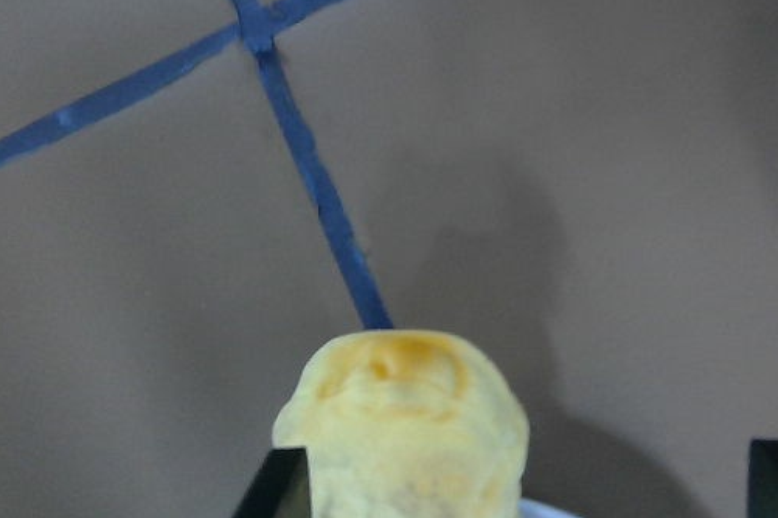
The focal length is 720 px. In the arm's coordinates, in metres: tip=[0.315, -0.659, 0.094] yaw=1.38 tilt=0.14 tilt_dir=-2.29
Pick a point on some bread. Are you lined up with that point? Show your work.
Bread: pixel (410, 424)
Where the gripper would land: (538, 360)
Gap right in the image ≈ -0.032 m
Gap up in the image ≈ -0.002 m
Image right, in the arm's axes = (cos(yaw), sin(yaw)) = (cos(1.38), sin(1.38)) = (0.190, 0.982)
Image up, in the arm's axes = (-sin(yaw), cos(yaw)) = (-0.982, 0.190)
Move = gap right × image right + gap up × image up = -0.032 × (0.190, 0.982) + (-0.002) × (-0.982, 0.190) = (-0.004, -0.032) m
New position = tip + move = (0.315, -0.659) + (-0.004, -0.032) = (0.311, -0.691) m
Distance to move = √((-0.004)² + (-0.032)²) = 0.032 m
Lined up (within 0.02 m)? 0.032 ≥ 0.02, so no
